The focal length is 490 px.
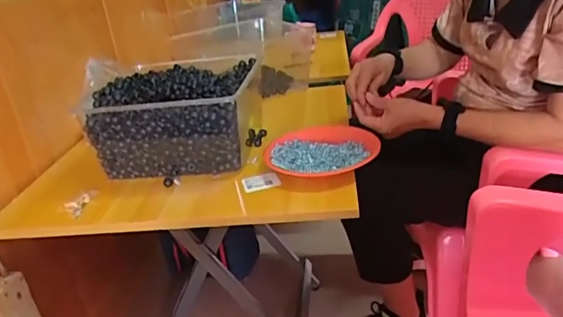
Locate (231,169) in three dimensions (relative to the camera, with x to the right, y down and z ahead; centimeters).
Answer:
(-8.6, 1.9, 83.6)

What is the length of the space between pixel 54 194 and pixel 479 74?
0.822 metres

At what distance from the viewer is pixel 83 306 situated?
1.071 m

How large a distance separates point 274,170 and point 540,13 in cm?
47.0

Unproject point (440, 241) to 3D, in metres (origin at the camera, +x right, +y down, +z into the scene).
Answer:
(0.316, 0.164, 0.969)

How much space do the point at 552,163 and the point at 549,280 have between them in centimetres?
66.2

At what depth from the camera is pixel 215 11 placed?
2.115 m

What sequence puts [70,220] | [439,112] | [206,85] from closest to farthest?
[70,220]
[439,112]
[206,85]

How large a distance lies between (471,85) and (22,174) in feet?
2.844

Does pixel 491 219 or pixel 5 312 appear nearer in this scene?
pixel 491 219

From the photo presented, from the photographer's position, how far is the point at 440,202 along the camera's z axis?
89.7 centimetres

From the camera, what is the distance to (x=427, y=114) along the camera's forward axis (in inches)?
33.74

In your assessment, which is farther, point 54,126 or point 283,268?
point 283,268

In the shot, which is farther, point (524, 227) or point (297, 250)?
point (297, 250)

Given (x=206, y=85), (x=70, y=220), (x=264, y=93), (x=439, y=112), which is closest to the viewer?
(x=70, y=220)

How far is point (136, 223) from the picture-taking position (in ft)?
2.381

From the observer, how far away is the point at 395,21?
5.969ft

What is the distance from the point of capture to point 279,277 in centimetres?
124.9

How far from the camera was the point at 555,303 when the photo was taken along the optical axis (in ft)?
4.210

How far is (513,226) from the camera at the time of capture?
2.215ft

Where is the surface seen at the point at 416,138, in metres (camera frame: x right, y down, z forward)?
(0.241, -0.035, 0.866)

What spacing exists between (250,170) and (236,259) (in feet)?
1.823

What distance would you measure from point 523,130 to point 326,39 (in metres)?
1.194
